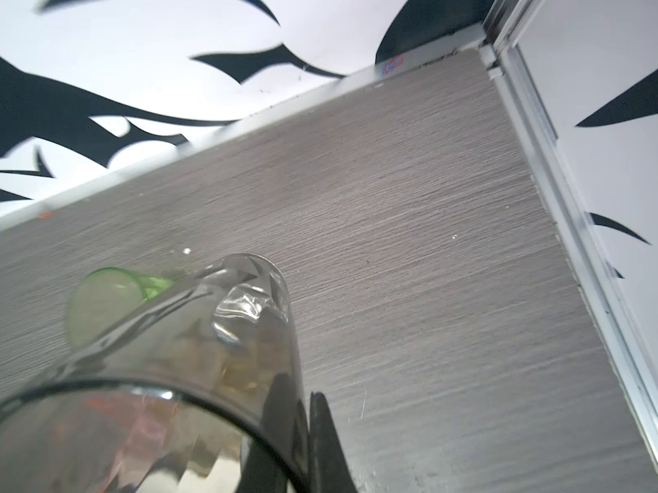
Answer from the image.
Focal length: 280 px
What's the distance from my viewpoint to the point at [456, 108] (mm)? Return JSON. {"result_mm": 342}
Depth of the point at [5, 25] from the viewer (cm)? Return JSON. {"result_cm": 19.9}
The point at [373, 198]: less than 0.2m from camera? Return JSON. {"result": false}
